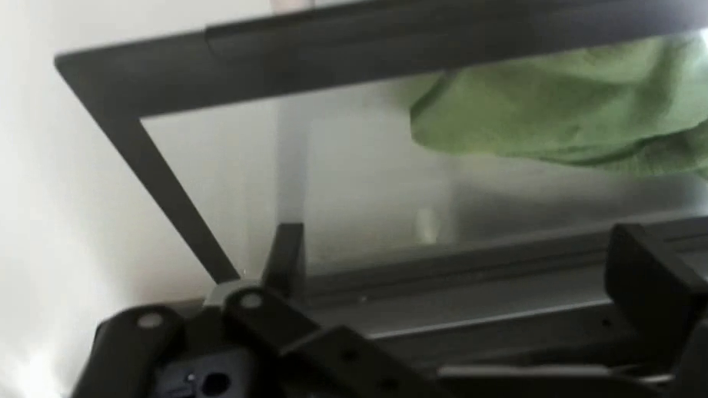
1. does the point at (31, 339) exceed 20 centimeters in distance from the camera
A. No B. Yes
B
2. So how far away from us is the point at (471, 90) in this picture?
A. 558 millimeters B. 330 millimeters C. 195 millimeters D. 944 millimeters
C
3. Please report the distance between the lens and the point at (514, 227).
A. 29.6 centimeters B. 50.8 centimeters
A
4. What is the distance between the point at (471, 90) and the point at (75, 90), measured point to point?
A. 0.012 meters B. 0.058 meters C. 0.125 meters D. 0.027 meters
C
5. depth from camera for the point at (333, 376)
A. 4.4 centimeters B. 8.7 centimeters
B
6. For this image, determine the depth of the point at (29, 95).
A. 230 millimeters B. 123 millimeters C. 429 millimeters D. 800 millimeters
A
